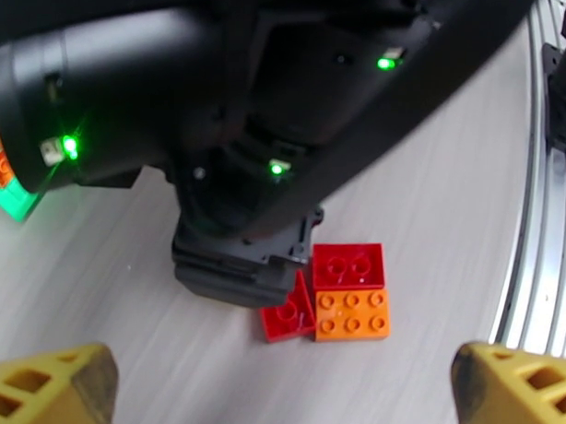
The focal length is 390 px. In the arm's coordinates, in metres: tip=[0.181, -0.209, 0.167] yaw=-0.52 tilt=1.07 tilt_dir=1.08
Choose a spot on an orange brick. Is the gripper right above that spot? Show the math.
Orange brick: at (348, 315)
Where the gripper would land: (291, 397)
Gap right in the image ≈ 0.038 m
Gap up in the image ≈ 0.052 m
Image right, in the arm's axes = (cos(yaw), sin(yaw)) = (cos(-0.52), sin(-0.52)) = (0.868, -0.497)
Image up, in the arm's axes = (-sin(yaw), cos(yaw)) = (0.497, 0.868)
Move = gap right · image right + gap up · image up = 0.038 · (0.868, -0.497) + 0.052 · (0.497, 0.868) = (0.059, 0.026) m
Target = tip + move = (0.181, -0.209) + (0.059, 0.026) = (0.240, -0.183) m
Length of the move = √(0.059² + 0.026²) = 0.064 m
Lined up (within 0.02 m)? 0.064 ≥ 0.02, so no
